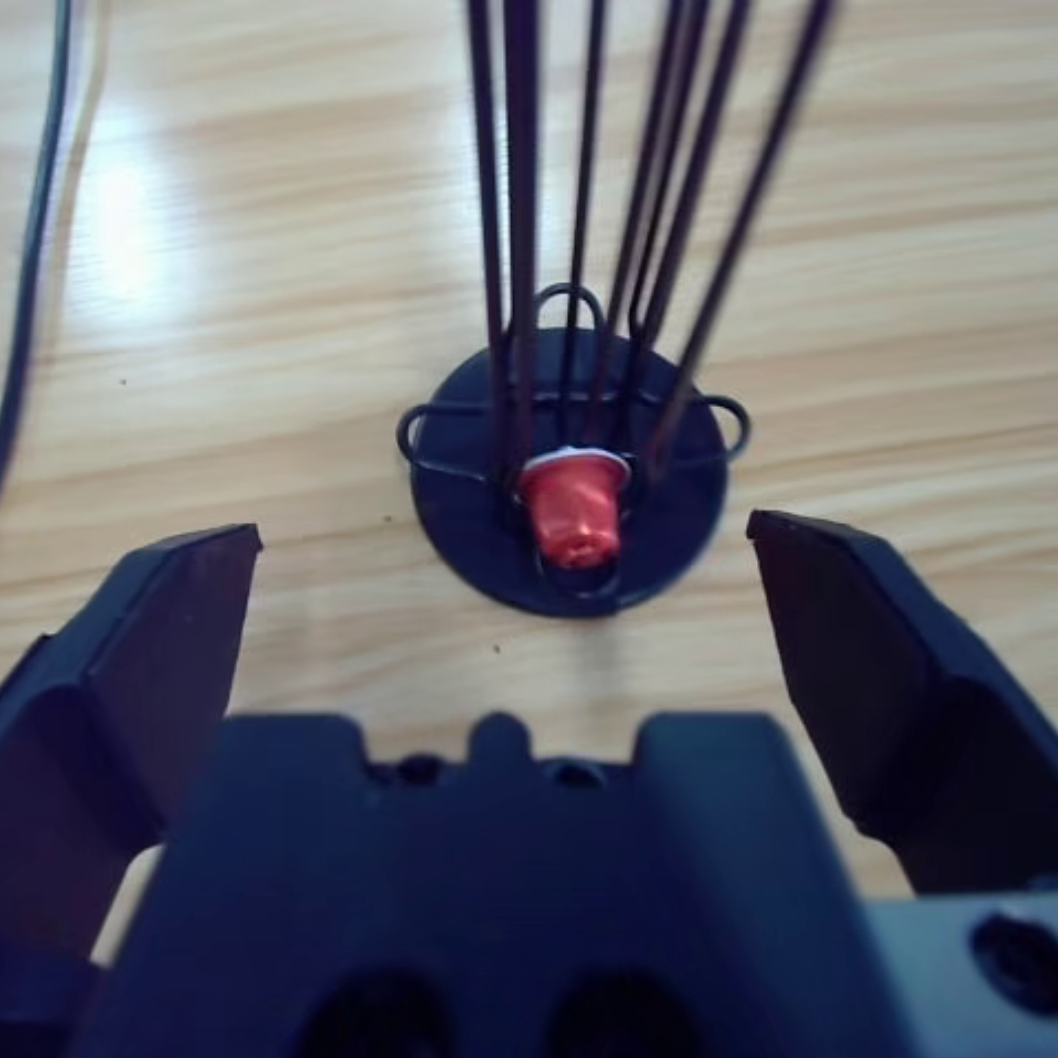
- Find a red capsule. Give the pixel, then the depth in m. If something is missing from the image, reply "absent".
- (568, 504), 0.186 m
